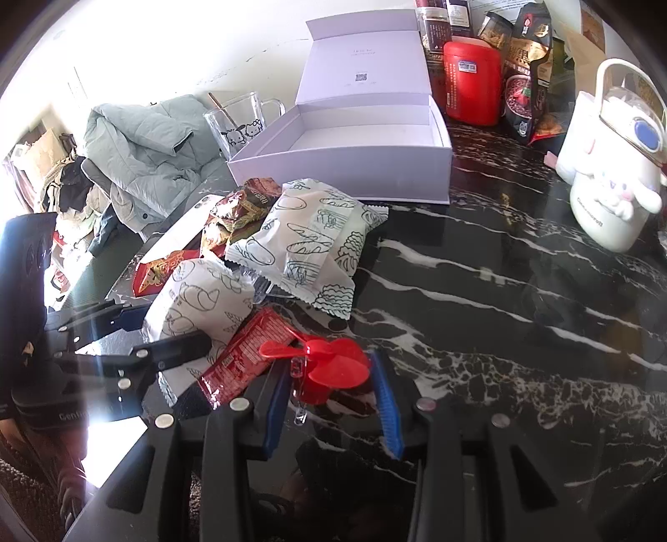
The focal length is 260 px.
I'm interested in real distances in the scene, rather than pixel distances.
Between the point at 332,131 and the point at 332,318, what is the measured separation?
336mm

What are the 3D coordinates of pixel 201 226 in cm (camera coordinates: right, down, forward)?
(-15.0, -7.2, 26.3)

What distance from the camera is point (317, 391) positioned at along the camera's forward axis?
10.6 cm

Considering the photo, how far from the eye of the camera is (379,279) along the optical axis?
18.1 cm

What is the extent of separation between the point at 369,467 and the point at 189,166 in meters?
0.971

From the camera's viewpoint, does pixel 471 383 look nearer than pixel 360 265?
Yes

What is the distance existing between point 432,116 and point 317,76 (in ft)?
0.710

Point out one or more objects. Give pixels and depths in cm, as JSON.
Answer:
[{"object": "red sachet", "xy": [246, 359], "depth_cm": 15.6}, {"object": "small red fan", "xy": [329, 363], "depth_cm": 10.2}]

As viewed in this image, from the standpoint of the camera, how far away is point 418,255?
186mm

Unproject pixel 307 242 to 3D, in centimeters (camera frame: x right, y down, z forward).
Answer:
(-1.4, -2.8, 15.1)

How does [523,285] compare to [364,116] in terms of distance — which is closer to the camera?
[523,285]

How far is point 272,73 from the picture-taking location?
1.827 feet

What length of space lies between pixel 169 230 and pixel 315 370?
29.3 centimetres

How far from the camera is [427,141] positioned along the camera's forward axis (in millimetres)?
289

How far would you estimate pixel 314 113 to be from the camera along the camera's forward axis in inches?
14.01

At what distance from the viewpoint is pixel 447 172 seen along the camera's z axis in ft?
0.615

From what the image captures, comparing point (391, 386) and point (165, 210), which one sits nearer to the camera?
point (391, 386)

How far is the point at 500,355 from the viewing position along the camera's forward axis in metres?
0.129
